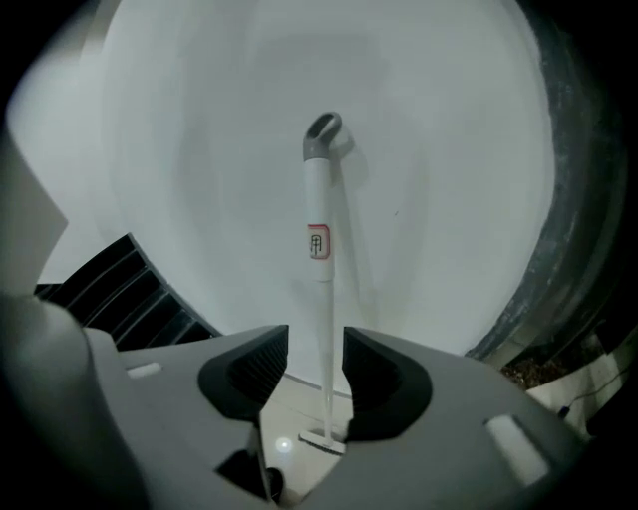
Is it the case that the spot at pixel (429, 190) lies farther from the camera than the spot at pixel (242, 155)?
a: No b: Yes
a

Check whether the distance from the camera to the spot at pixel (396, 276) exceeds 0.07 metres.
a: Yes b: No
a

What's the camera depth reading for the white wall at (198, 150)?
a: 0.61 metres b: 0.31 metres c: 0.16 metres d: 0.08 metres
c

